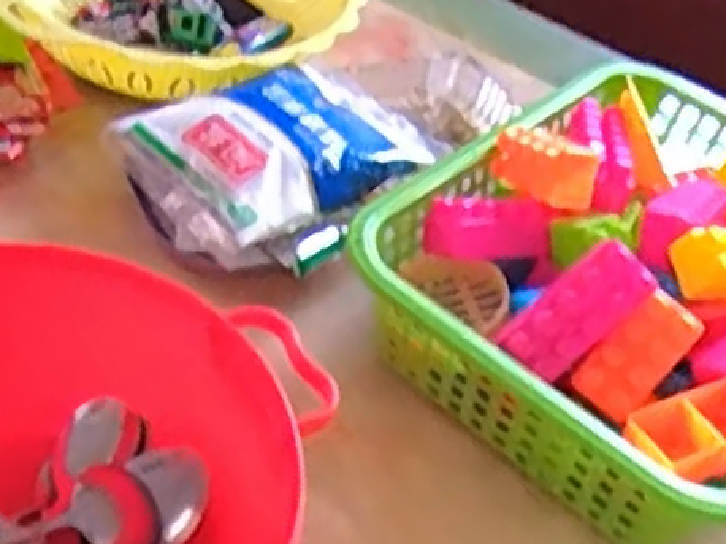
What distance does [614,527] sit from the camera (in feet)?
1.814

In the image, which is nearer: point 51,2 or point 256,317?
point 256,317

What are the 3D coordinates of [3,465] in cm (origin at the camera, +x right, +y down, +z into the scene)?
(-16.5, 8.9, 52.9)

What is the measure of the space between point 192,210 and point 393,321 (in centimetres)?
12.6

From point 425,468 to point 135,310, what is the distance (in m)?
0.168

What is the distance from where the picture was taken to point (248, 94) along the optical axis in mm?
681

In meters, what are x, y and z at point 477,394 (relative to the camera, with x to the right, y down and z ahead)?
(0.052, 0.056, 0.567)

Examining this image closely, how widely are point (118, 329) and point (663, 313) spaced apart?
0.249 m

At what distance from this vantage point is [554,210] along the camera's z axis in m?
0.612

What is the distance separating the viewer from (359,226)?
1.886 feet

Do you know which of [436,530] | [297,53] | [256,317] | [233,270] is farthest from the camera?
[297,53]

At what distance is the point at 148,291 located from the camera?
19.78 inches

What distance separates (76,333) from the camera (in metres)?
0.511

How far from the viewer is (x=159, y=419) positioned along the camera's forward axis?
53.2cm

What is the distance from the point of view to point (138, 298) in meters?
0.504

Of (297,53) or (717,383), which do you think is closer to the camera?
(717,383)

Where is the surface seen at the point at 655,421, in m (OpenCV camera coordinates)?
(0.129, 0.065, 0.556)

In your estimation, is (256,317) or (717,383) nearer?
(256,317)

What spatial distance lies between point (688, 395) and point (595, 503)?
0.064 metres

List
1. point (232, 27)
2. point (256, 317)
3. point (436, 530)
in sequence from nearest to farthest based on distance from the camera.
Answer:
point (256, 317) < point (436, 530) < point (232, 27)

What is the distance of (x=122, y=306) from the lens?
507 millimetres

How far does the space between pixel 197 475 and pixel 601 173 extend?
0.884 feet

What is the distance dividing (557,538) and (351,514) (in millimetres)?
101
